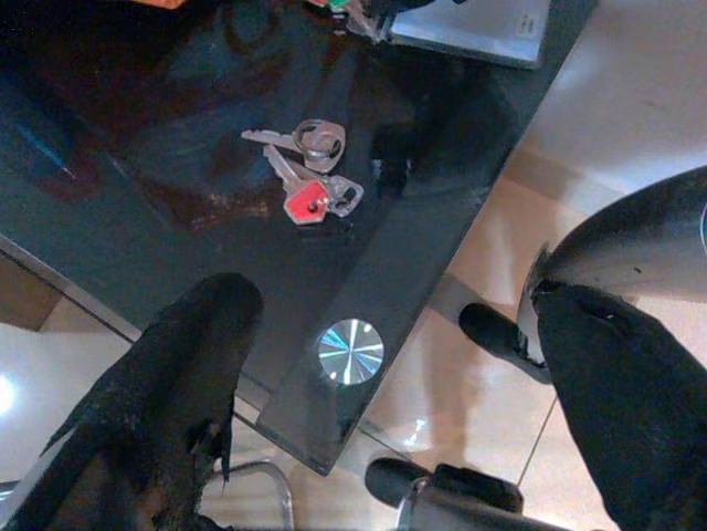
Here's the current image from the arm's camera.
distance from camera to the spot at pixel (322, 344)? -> 0.205 m
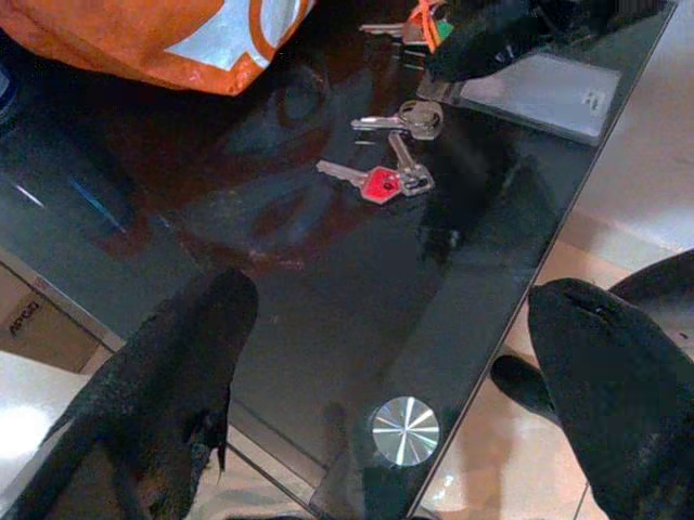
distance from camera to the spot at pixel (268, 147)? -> 0.263 m
